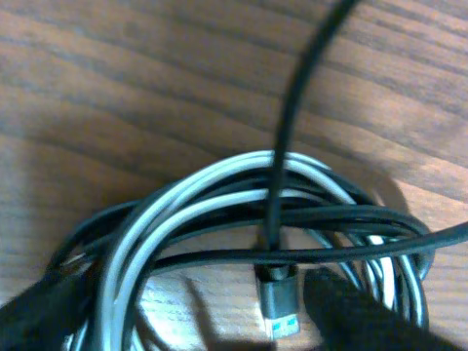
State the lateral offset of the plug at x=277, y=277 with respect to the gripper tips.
Right by 0.030 m.

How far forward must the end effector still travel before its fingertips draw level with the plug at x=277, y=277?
0.008 m.

